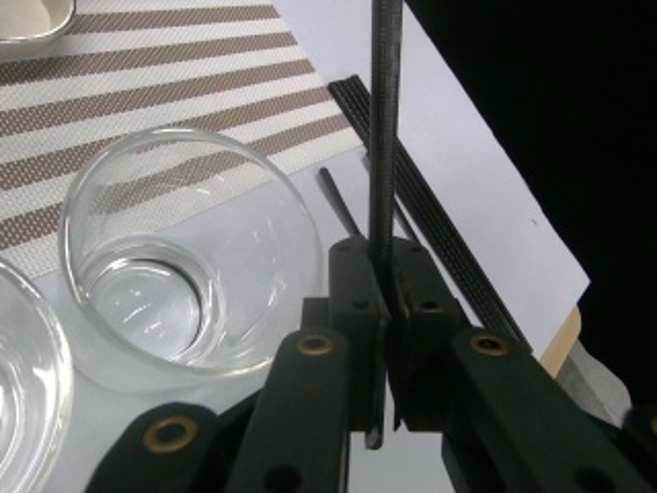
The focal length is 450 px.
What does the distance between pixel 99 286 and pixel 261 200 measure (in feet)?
0.299

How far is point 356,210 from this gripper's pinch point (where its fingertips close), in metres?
0.171

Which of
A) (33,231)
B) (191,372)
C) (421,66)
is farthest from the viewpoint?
(421,66)

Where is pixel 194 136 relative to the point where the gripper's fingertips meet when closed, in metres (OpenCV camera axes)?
(-0.051, -0.041, 0.020)

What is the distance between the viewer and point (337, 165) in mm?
288

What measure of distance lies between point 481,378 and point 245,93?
9.45 inches

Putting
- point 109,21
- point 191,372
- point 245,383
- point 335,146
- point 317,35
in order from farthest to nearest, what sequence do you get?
point 317,35, point 335,146, point 109,21, point 245,383, point 191,372

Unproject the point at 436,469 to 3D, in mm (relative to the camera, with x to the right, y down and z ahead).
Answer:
(59, 122, 242)

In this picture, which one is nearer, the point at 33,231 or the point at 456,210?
the point at 33,231

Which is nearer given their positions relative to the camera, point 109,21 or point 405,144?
point 109,21

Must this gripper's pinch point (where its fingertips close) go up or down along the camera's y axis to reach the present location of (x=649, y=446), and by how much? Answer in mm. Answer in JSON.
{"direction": "down", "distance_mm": 17}

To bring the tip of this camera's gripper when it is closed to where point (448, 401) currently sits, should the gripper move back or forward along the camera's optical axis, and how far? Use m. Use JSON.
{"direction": "back", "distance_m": 0.035}

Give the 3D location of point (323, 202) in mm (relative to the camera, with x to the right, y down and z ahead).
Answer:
(-3, -26, 268)

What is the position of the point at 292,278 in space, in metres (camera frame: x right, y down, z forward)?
(-0.019, 0.017, 0.234)

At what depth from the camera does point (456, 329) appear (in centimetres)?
7.8

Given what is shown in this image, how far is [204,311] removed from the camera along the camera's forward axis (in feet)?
0.660

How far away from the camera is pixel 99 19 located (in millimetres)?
228

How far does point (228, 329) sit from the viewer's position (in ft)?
0.677

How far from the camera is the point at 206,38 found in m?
0.264

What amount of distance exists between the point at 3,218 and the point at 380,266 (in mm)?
155

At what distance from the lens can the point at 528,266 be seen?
36.9 centimetres

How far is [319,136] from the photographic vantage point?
0.287m

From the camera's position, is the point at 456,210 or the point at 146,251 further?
the point at 456,210

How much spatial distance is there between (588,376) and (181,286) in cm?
182.9

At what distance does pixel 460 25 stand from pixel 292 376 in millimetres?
506

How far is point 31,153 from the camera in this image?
0.186 meters

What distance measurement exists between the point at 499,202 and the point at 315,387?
35.7cm
